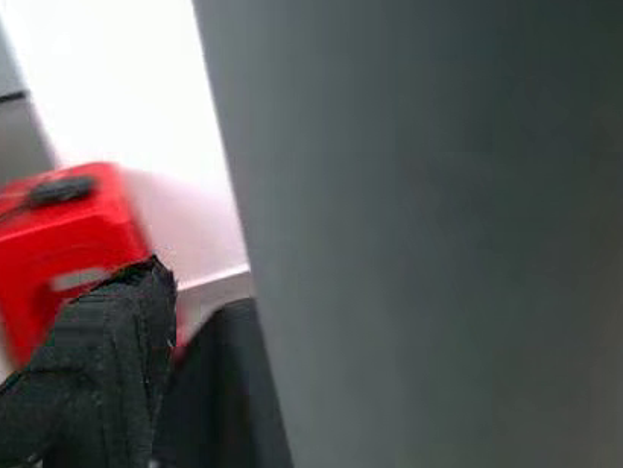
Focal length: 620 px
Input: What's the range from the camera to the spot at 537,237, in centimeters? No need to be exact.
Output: About 4 centimeters
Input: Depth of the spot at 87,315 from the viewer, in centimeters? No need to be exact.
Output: About 8 centimeters
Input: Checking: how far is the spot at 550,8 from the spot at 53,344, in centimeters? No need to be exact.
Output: About 7 centimeters
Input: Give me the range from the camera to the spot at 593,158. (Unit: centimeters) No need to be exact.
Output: About 4 centimeters
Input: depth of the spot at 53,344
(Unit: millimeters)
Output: About 75 millimeters
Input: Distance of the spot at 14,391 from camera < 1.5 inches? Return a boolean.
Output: False
